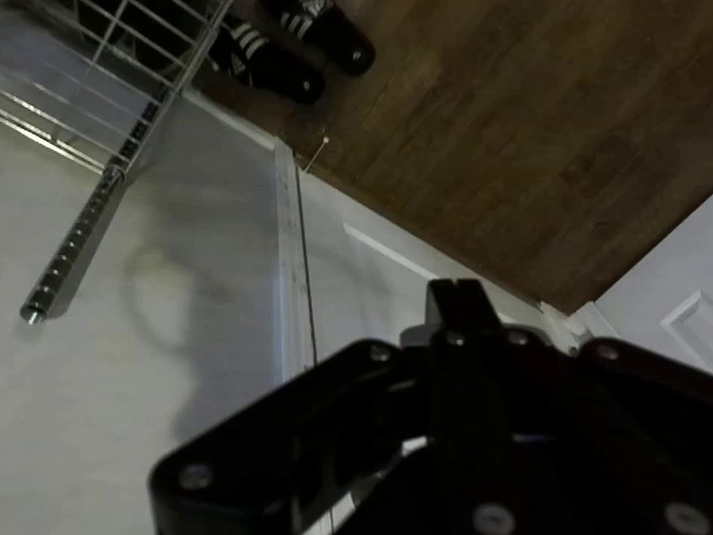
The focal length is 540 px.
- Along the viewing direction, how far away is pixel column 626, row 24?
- I'd estimate 45.4in.
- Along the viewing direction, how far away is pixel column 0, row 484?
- I'd estimate 11.8in.
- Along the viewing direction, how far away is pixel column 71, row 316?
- I'd estimate 16.1in.
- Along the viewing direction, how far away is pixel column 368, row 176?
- I'd estimate 48.9in.
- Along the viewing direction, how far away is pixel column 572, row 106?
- I'd estimate 48.1in.
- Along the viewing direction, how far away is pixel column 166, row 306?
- I'd estimate 18.9in.
